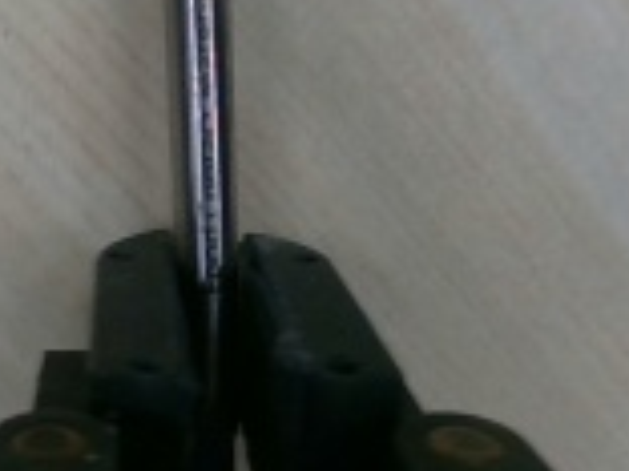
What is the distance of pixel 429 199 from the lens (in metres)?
0.122

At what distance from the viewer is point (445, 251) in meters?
0.125

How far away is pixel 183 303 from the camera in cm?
8.9

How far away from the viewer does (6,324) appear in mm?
107

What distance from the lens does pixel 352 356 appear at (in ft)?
0.250

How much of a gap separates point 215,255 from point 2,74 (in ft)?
0.119

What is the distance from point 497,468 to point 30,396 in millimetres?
64

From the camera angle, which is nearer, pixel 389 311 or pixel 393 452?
pixel 393 452

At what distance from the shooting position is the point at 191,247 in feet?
0.289

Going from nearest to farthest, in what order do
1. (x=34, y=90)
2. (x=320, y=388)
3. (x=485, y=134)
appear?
(x=320, y=388), (x=34, y=90), (x=485, y=134)

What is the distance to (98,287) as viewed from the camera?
0.268 ft

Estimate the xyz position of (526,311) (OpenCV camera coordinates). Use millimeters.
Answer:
(29, 11, 131)

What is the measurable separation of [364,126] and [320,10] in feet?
0.052

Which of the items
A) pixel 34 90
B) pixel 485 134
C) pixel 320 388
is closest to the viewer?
pixel 320 388

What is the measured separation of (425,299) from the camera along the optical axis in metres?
0.125

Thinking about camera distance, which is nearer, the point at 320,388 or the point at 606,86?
the point at 320,388

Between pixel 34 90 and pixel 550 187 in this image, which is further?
pixel 550 187

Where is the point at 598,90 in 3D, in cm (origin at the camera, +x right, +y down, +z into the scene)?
(3.6, -1.9, 12.6)

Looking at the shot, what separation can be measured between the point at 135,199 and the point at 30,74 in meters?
0.020

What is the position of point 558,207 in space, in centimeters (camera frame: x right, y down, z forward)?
(3.2, -0.4, 12.9)

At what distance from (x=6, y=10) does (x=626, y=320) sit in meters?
0.096

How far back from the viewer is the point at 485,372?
0.131 metres
